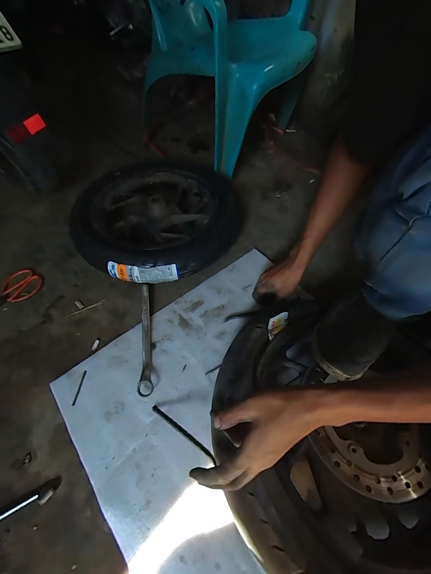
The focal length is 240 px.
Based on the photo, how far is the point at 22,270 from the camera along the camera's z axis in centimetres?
70.9

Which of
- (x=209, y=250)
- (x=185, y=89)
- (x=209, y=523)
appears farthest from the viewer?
(x=185, y=89)

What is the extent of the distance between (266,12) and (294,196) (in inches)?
32.82

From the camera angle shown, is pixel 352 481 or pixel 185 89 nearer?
pixel 352 481

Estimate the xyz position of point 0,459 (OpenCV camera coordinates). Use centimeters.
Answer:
(-41.7, 33.6, 46.4)

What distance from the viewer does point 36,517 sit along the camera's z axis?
0.422 metres

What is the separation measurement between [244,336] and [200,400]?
0.186 meters

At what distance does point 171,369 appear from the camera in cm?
55.5

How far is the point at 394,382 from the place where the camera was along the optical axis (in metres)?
0.265

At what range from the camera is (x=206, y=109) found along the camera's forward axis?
116.7cm

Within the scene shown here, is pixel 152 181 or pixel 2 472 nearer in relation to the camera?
pixel 2 472

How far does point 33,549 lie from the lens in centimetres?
40.2

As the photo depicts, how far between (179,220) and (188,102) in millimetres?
805

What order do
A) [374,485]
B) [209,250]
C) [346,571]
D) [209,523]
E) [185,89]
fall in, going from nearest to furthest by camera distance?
1. [346,571]
2. [374,485]
3. [209,523]
4. [209,250]
5. [185,89]

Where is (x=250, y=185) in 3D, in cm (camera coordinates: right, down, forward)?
(13.3, -38.7, 91.1)

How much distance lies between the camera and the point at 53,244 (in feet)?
2.580

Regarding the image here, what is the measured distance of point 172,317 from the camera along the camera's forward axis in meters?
0.621

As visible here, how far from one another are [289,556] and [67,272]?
76.3cm

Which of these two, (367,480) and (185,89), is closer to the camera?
(367,480)

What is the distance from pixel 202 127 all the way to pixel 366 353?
1199mm

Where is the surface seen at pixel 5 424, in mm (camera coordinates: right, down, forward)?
(-441, 290, 502)

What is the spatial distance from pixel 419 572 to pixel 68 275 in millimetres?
894

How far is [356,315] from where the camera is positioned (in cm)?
43.8
